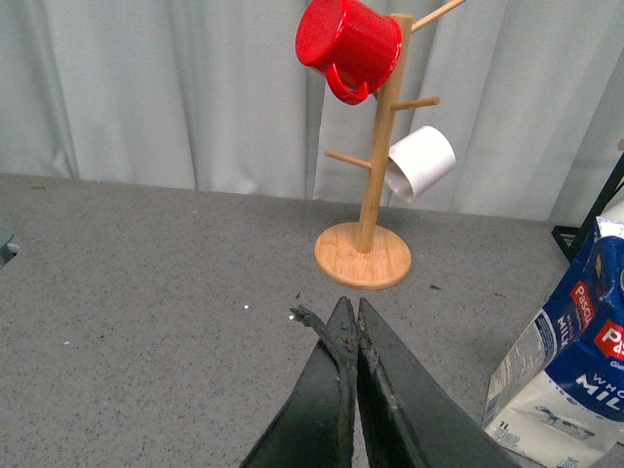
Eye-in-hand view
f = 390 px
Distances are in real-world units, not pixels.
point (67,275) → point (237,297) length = 21.3 cm
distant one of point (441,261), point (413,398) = point (441,261)
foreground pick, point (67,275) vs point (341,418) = point (341,418)
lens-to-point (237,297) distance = 46.0 cm
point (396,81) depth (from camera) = 38.7 cm
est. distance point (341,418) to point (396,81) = 38.4 cm
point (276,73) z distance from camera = 53.3 cm
